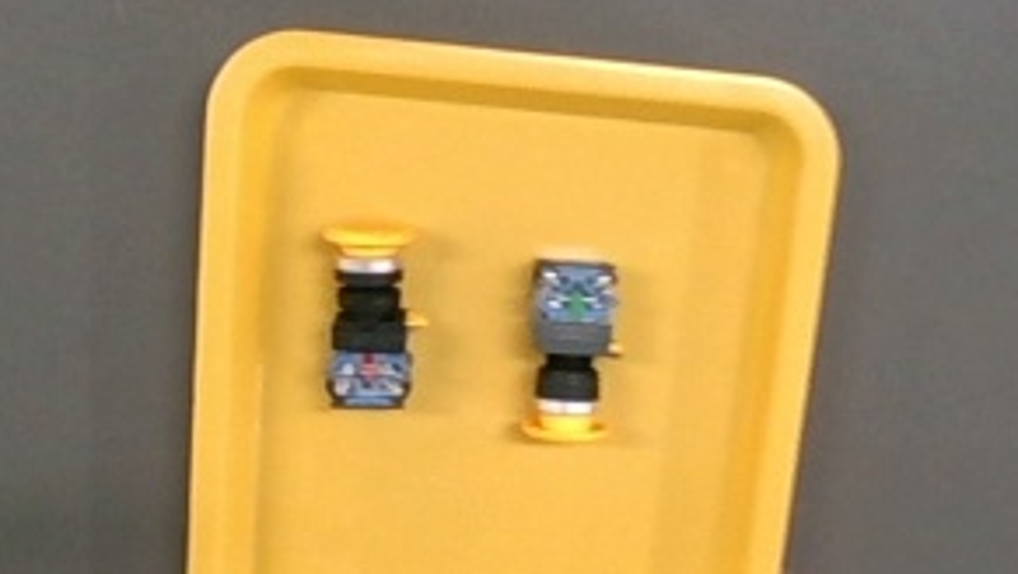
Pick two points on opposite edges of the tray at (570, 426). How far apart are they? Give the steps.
Actual span ~ 27.0 cm
Endpoints: (195, 395), (798, 446)
Span in pixels = sqrt((798 - 195)**2 + (446 - 395)**2) = 605 px
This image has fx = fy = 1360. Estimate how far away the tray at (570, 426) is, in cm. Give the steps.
Distance = focal length * actual span / span in pixels = 1360 * 27.0 / 605 = 60.7 cm
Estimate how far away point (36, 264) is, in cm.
60.1
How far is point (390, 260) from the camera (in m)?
0.577
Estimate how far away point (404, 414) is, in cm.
62.1
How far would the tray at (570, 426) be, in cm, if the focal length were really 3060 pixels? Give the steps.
Distance = focal length * actual span / span in pixels = 3060 * 27.0 / 605 = 136.6 cm
